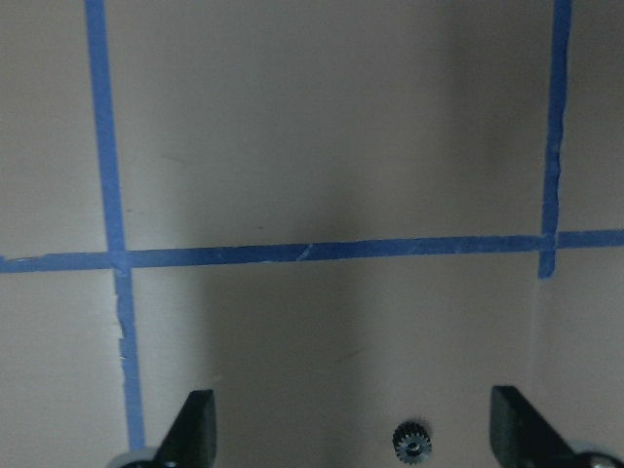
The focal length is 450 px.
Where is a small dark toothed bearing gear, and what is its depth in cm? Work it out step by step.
Location: (410, 439)
Opposite edges: (394, 447), (429, 438)
Apparent size = √((429 − 394)² + (447 − 438)²) = 36 px
True size ≈ 2.2 cm
Distance from the camera = focal length × true size / apparent size = 450 × 2.2 / 36 = 27.5 cm
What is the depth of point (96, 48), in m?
0.235
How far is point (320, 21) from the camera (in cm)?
23.7
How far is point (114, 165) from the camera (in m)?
0.246
